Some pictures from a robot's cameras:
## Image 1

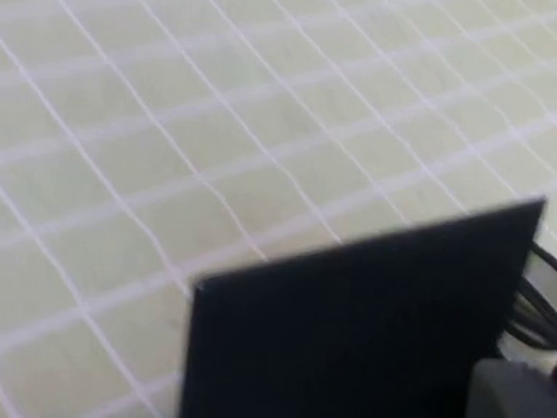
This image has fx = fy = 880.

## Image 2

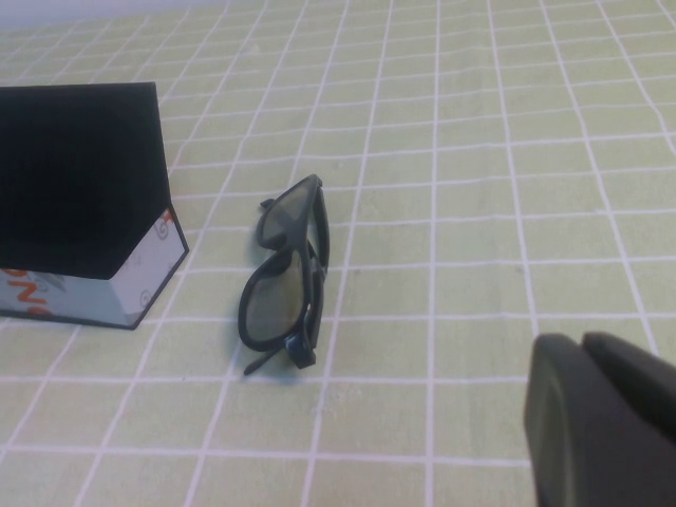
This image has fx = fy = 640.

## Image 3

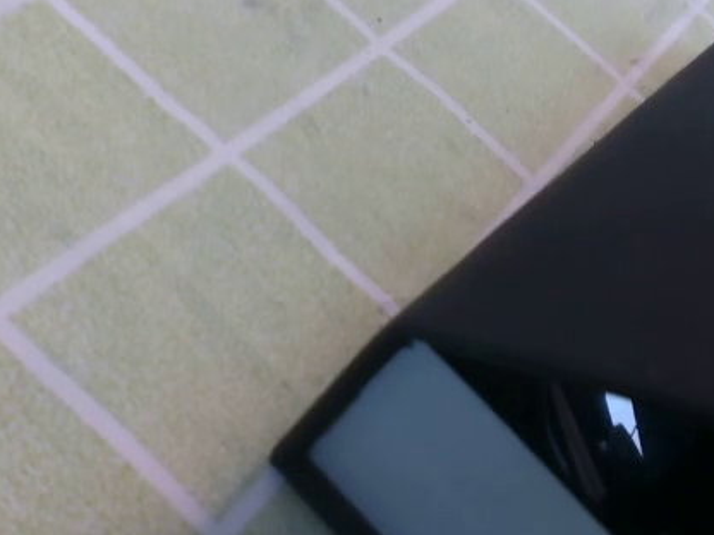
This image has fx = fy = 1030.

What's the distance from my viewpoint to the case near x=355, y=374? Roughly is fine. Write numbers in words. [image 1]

Thirty-one centimetres.

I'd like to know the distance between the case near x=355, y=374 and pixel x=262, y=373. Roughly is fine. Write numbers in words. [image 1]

Five centimetres.

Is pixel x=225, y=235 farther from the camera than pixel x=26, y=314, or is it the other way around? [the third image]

Pixel x=225, y=235.

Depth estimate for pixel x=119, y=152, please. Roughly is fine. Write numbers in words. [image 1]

Forty-two centimetres.

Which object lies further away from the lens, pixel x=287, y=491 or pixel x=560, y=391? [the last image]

Pixel x=287, y=491.

